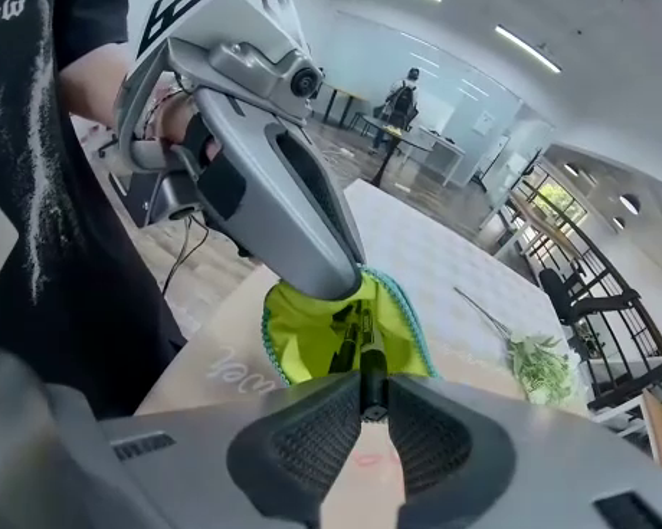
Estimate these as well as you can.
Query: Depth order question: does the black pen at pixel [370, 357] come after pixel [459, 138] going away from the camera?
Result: no
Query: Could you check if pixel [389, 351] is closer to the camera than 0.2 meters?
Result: yes
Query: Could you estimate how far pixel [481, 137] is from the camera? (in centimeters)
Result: roughly 353.5 centimeters
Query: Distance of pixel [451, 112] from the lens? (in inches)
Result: roughly 136.4 inches
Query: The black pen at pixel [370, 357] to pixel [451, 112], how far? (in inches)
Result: roughly 203.8 inches
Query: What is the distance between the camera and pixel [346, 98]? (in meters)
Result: roughly 3.899 meters
